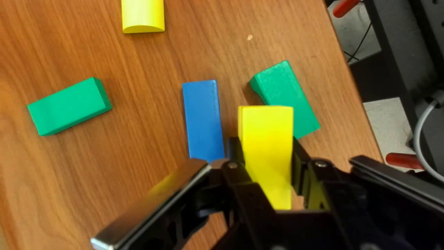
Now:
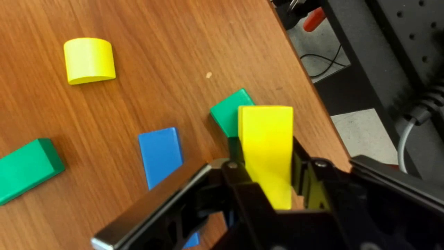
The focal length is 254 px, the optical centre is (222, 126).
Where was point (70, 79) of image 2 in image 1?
[124, 27]
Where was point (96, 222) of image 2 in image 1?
[135, 158]
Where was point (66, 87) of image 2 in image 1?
[119, 35]
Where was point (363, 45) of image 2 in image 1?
[395, 28]
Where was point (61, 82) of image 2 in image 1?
[115, 30]
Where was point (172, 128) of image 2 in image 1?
[213, 81]
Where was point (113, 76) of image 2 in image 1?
[163, 29]
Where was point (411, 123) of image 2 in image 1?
[431, 106]
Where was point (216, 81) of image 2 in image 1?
[256, 43]
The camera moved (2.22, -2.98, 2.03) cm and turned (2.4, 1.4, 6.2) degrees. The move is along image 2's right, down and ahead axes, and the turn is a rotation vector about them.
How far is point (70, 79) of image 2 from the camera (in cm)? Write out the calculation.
In image 1: (124, 27)
Lens distortion: small
Without the rotation = (124, 27) rotated by (-2.4, -1.4, -6.2) degrees = (109, 49)
Shift in x = 109 - 70 = 39 px
Pixels from centre = 109 - 222 = -113 px
Depth = (focal length · move right - pixels from centre · move ahead) / shift = (254 · 2.22 - (-113) · 2.03) / 39 = (563.88 - (-229.39)) / 39 = 793.27 / 39 = 20.3 cm
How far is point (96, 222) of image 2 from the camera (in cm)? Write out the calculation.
In image 1: (135, 158)
Lens distortion: small
Without the rotation = (135, 158) rotated by (-2.4, -1.4, -6.2) degrees = (132, 179)
Shift in y = 179 - 222 = -43 px
Pixels from centre = 179 - 126 = 53 px
Depth = (focal length · move down - pixels from centre · move ahead) / shift = (254 · (-2.98) - 53 · 2.03) / (-43) = (-756.92 - 107.59) / (-43) = -864.51 / (-43) = 20.1 cm
